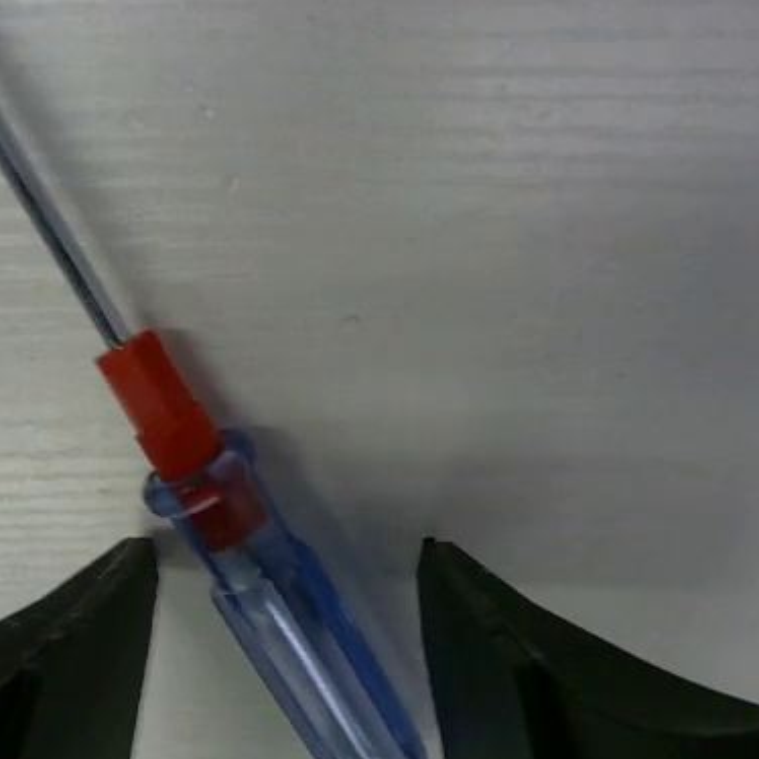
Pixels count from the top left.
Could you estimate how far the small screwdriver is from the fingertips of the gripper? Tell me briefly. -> The small screwdriver lies roughly 1.3cm from the fingertips.
